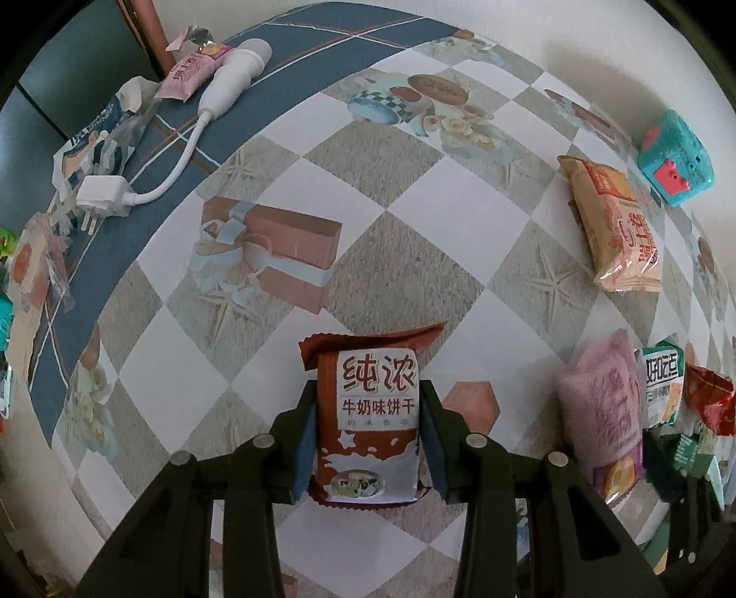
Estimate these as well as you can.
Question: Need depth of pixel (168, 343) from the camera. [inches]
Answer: 5.2 inches

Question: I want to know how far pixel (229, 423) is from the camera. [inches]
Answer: 4.9 inches

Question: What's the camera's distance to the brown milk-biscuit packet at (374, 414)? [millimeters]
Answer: 100 millimeters

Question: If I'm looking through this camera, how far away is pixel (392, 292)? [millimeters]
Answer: 137 millimeters

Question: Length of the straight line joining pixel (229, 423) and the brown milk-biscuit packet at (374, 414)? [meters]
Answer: 0.078 meters

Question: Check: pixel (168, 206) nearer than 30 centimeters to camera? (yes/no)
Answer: Yes

